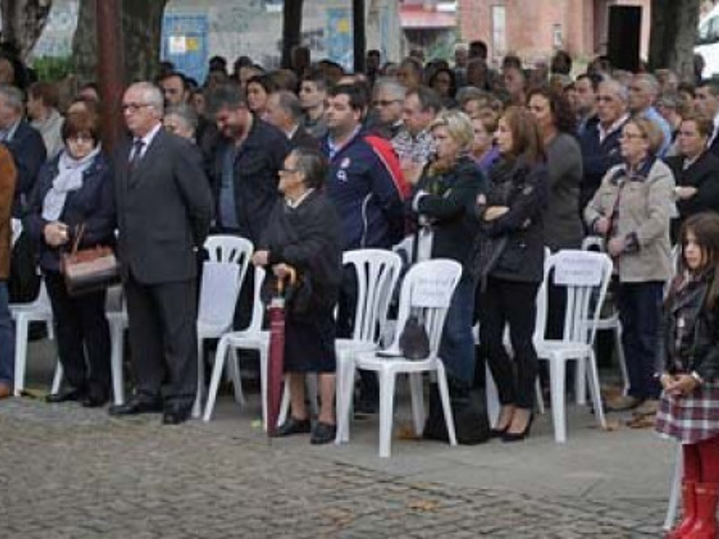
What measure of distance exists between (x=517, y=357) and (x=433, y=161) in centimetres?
110

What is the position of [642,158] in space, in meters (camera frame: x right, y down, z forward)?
(1.53, -0.60, 11.60)

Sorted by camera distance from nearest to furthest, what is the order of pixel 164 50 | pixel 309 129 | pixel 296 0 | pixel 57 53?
pixel 309 129
pixel 296 0
pixel 164 50
pixel 57 53

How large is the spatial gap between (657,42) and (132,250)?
592 inches

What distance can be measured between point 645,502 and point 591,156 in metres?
4.16

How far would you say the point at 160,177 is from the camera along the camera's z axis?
11.7m

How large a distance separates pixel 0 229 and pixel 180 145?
1.51 meters

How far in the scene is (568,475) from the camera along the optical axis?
1015cm

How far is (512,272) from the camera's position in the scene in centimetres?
1069

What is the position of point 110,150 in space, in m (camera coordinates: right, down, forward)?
(-1.43, -0.68, 12.46)

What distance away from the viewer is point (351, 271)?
12.0m

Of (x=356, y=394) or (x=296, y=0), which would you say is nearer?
(x=356, y=394)

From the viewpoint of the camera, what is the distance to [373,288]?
11.4m

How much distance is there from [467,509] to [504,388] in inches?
65.3

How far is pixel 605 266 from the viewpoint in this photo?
37.1 feet

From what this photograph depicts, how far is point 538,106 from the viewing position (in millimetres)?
11734

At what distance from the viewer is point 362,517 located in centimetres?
936

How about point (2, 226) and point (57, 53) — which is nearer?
point (2, 226)

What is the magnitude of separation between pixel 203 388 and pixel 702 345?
4.82 meters

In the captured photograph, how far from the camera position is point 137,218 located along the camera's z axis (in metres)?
11.8

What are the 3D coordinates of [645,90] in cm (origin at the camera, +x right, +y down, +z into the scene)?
(176, -110, 1323)

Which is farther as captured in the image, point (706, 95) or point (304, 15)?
point (304, 15)

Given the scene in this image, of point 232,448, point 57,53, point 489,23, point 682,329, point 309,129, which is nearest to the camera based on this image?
point 682,329
